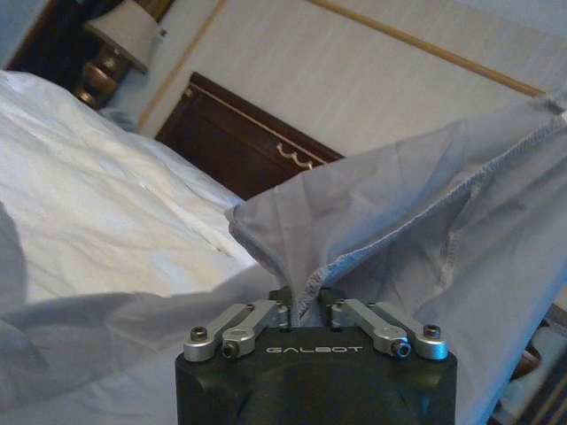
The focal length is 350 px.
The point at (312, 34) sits 2.159 m from the camera.
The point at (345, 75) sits 2.051 m from the camera.
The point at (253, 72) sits 2.229 m from the camera.
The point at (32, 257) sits 0.344 m from the camera.
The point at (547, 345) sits 1.540 m from the camera.
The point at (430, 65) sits 1.924 m from the camera.
